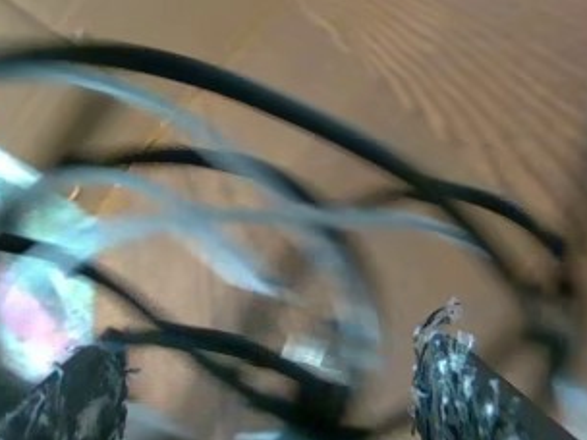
The picture puts the spot at pixel (307, 93) at a depth of 67 cm.
The picture puts the spot at pixel (427, 247) at a depth of 43 cm.
The picture puts the spot at pixel (346, 6) at a depth of 71 cm.
The picture puts the spot at pixel (553, 26) at a depth of 45 cm.
The picture puts the spot at pixel (520, 159) at a depth of 41 cm.
